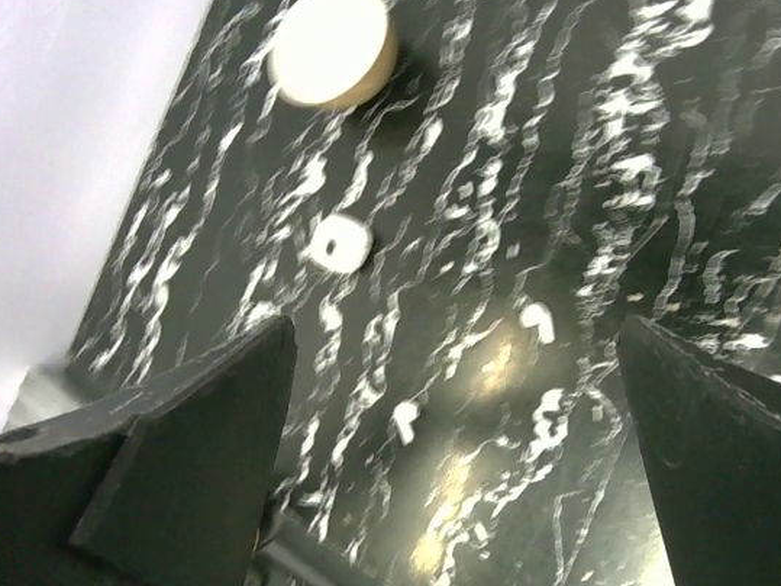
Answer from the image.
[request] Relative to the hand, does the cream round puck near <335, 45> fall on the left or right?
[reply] Left
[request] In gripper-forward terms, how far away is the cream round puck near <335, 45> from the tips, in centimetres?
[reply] Approximately 38.1 centimetres
